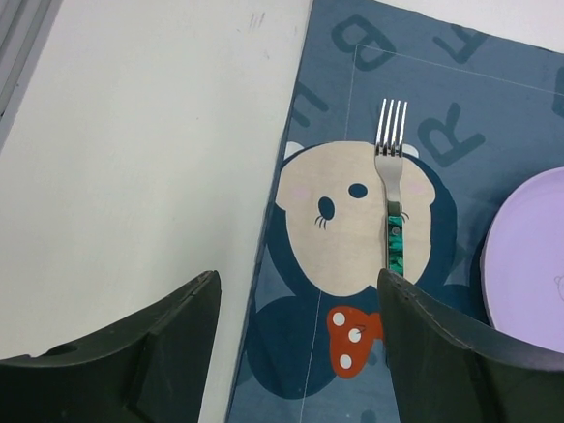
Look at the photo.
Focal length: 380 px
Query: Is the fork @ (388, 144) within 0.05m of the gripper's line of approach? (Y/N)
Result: N
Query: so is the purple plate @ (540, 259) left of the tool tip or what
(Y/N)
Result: N
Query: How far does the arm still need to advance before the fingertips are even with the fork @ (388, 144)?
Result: 18.3cm ahead.
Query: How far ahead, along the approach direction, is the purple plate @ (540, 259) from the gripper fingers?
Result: The purple plate @ (540, 259) is 10.3cm ahead.
